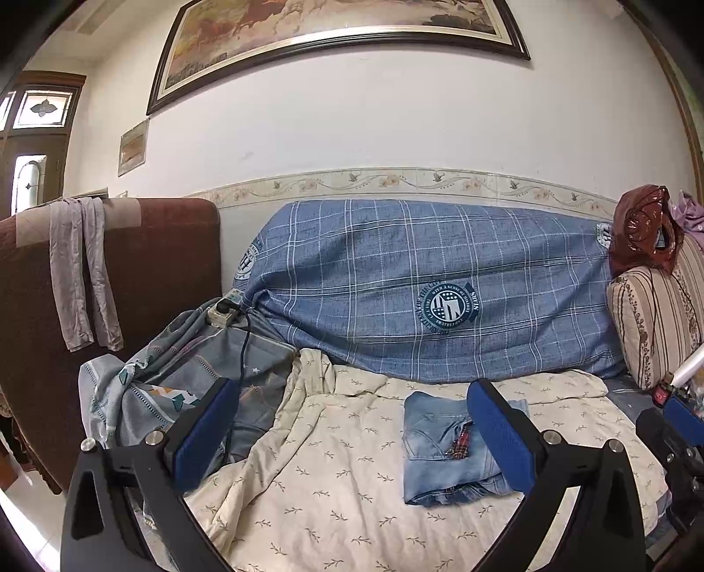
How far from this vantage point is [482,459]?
0.284m

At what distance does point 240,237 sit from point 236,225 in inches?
2.22

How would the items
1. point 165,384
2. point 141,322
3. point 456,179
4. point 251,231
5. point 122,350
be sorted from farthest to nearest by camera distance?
point 251,231, point 456,179, point 141,322, point 122,350, point 165,384

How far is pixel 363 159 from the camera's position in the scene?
0.889 m

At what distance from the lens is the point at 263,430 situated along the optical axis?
1.462ft

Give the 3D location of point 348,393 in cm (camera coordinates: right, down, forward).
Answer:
(-0.5, 20.1, 58.1)

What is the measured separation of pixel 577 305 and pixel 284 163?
3.678 feet

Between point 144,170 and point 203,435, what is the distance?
1677 millimetres

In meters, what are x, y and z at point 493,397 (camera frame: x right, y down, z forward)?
(0.056, 0.037, 0.091)

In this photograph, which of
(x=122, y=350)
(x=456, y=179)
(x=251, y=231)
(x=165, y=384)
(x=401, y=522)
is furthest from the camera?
(x=251, y=231)

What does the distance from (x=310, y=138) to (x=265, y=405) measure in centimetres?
93.2

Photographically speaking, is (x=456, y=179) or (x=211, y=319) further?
(x=456, y=179)

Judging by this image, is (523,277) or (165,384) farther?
(523,277)

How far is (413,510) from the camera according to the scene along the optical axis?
0.943ft

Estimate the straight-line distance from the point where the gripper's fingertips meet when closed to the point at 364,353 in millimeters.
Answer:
517

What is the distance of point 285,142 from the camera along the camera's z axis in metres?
0.914

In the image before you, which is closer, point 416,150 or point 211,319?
point 211,319

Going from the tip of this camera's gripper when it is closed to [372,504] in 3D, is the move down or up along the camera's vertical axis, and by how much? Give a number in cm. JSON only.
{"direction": "down", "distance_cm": 25.1}

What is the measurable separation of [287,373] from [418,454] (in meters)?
0.369

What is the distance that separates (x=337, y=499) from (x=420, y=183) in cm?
93.9

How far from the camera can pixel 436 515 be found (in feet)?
0.894

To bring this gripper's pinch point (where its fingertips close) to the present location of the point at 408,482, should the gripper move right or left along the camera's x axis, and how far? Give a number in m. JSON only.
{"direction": "right", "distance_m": 0.079}

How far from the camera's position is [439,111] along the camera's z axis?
2.580ft

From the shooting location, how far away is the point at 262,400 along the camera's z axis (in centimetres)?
48.9

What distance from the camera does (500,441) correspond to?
7.6 cm

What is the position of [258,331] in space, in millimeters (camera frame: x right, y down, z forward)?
(-234, 73, 653)

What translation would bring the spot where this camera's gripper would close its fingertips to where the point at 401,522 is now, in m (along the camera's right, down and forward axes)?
(0.069, 0.262, 0.140)
